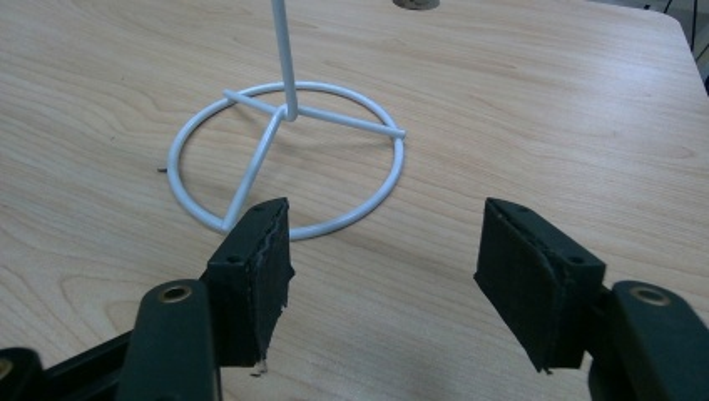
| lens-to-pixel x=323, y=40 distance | 309mm. |
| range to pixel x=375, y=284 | 158mm. |
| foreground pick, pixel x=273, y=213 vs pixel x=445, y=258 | Pixel x=273, y=213. |
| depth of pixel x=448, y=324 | 146mm. |
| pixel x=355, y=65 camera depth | 281mm. |
